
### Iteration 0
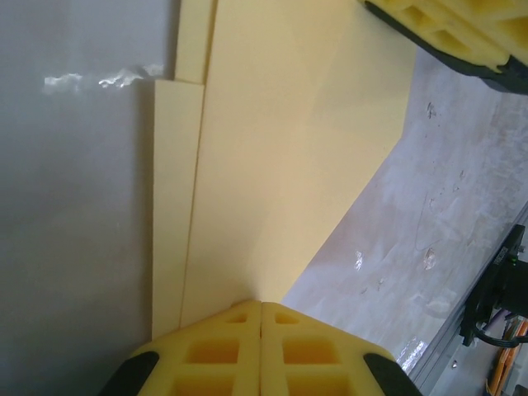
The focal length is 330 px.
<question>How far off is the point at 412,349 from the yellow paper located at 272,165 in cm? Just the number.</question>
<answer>21.4</answer>
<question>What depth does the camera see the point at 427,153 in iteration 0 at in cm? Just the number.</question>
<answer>15.4</answer>
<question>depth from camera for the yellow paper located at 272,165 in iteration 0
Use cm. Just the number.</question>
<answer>8.3</answer>

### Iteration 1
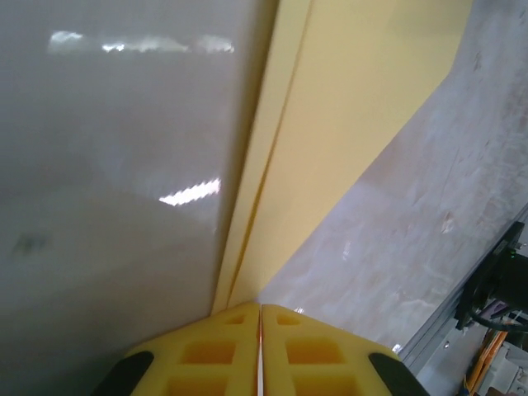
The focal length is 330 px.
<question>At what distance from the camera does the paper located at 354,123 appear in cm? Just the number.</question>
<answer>9.7</answer>

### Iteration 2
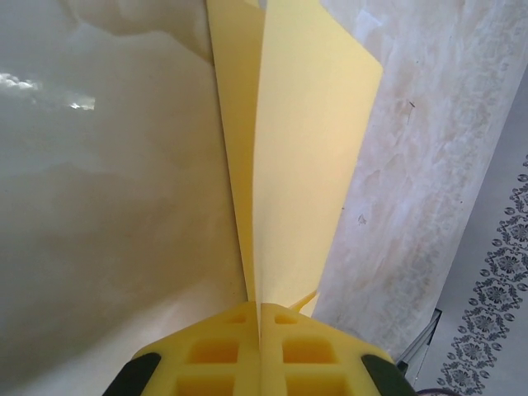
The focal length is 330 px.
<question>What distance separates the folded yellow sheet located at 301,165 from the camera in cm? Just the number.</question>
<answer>12.4</answer>
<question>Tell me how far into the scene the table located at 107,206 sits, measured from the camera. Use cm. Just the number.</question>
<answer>7.7</answer>
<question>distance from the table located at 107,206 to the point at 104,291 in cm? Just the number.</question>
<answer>2.3</answer>
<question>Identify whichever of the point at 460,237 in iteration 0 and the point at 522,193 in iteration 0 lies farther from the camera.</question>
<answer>point at 522,193 in iteration 0</answer>
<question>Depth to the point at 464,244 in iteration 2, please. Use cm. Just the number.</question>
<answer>59.2</answer>
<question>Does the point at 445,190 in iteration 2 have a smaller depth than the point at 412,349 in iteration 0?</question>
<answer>No.</answer>
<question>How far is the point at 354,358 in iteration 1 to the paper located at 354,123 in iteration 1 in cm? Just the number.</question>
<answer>6.5</answer>
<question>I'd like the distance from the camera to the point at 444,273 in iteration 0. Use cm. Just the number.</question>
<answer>23.7</answer>
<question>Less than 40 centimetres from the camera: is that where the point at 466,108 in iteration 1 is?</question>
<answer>Yes.</answer>
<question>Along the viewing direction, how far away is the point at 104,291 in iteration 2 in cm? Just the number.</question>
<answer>8.3</answer>
